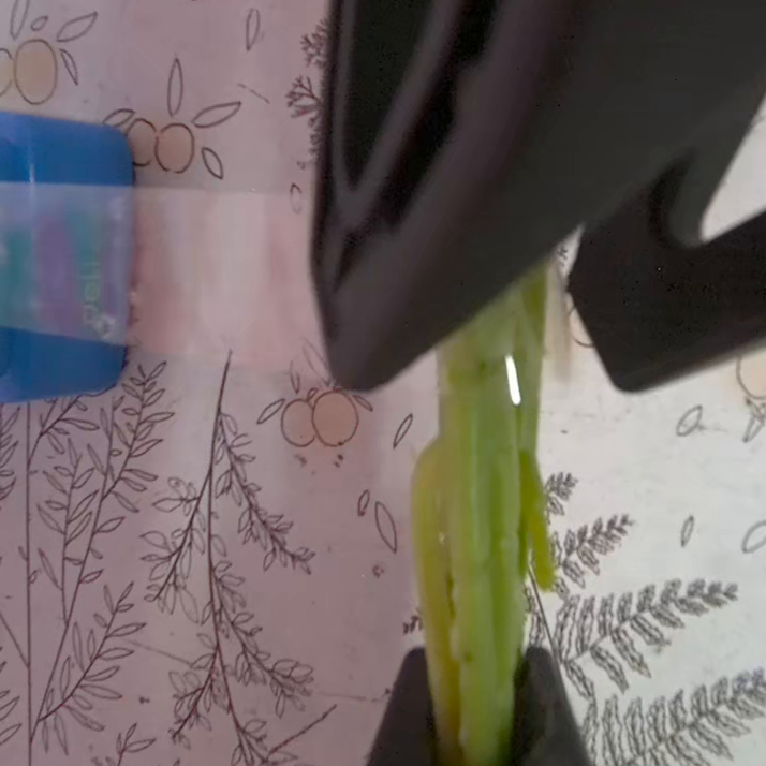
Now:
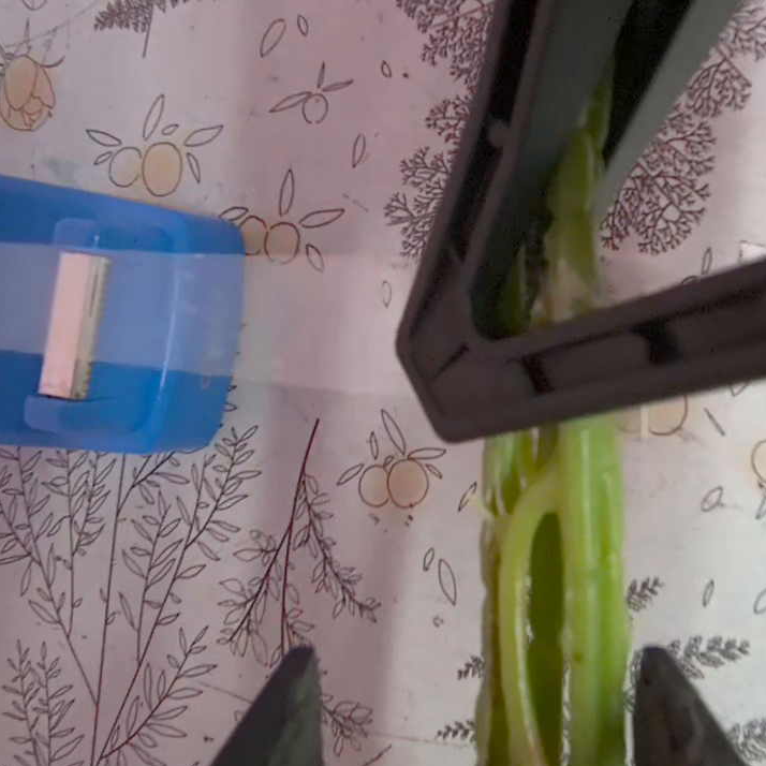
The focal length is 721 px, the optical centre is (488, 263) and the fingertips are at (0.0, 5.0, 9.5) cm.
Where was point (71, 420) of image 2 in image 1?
out of view
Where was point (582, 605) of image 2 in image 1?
[470, 601]
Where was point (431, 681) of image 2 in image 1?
[375, 636]
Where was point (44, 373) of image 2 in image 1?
out of view
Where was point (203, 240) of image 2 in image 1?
[63, 149]
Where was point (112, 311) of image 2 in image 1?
out of view
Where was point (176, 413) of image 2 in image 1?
[56, 354]
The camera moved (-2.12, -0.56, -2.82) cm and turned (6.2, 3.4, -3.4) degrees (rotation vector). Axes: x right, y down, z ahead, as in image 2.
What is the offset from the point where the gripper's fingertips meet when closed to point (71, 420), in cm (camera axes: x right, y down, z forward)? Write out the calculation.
Match in image 1: out of view, so can't triangulate
Depth ≈ 13.3 cm
Right of the camera ≈ -7.7 cm
Down from the camera ≈ 2.7 cm
From the fingertips = (right, down, depth) - fingertips = (-7.7, 2.7, 13.3) - (0.0, 5.0, 9.5) = (-7.7, -2.3, 3.8) cm
Between the fingers? no
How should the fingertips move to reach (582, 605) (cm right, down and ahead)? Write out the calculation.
Match in image 1: (470, 601)
Lens distortion: small
Without the rotation = (470, 601) rotated by (-6.2, -3.4, 3.4) degrees = (401, 700)
Shift in x = 401 - 582 = -181 px
Pixels from centre = 401 - 488 = -87 px
Depth = (focal length · move right - pixels from centre · move ahead) / shift = (721 · (-2.12) - (-87) · (-2.82)) / (-181) = (-1528.52 - 245.34) / (-181) = -1773.86 / (-181) = 9.8 cm
Right of the camera ≈ 1.3 cm
Down from the camera ≈ 4.4 cm
From the fingertips = (right, down, depth) - fingertips = (1.3, 4.4, 9.8) - (0.0, 5.0, 9.5) = (1.3, -0.6, 0.3) cm
Between the fingers? maybe
